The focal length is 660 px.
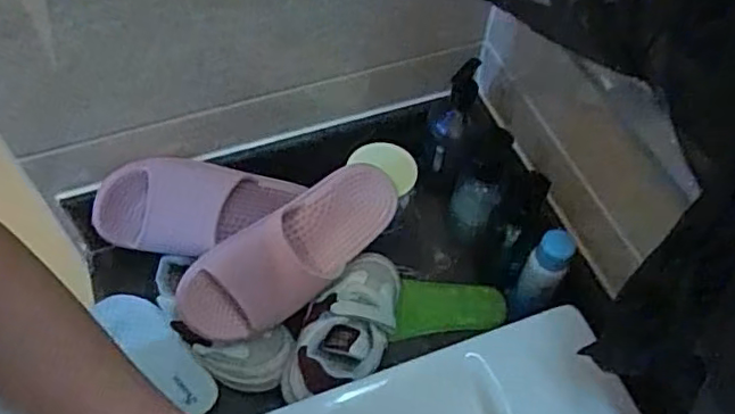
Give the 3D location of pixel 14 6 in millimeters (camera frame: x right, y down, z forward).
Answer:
(-276, -157, 515)

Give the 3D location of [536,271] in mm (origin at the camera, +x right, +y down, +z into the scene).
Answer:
(175, 67, 683)

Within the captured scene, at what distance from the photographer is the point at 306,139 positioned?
2.488ft

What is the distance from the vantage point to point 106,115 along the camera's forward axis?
2.077ft

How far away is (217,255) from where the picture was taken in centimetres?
63.5

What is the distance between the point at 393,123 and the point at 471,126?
0.10 metres

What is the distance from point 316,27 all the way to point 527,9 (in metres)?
0.24

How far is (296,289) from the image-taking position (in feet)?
2.10

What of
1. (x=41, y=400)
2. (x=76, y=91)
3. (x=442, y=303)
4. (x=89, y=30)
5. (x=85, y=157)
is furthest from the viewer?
(x=442, y=303)

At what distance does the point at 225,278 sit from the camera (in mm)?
631

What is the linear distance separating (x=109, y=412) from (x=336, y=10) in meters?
0.40

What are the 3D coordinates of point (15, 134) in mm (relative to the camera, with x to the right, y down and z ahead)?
(-331, -68, 620)

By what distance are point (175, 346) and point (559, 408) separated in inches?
16.11

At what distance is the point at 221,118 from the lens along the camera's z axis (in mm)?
689

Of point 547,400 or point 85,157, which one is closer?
point 547,400

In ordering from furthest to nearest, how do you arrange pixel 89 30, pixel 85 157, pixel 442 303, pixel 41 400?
pixel 442 303 → pixel 85 157 → pixel 89 30 → pixel 41 400

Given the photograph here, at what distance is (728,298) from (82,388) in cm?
38.1

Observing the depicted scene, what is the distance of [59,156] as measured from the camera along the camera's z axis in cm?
65.3

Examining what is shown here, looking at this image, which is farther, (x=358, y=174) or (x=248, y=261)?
(x=358, y=174)

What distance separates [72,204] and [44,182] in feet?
0.13

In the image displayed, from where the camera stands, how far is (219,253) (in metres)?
0.64

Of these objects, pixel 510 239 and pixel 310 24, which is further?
pixel 510 239

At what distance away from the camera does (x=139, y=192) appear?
674mm
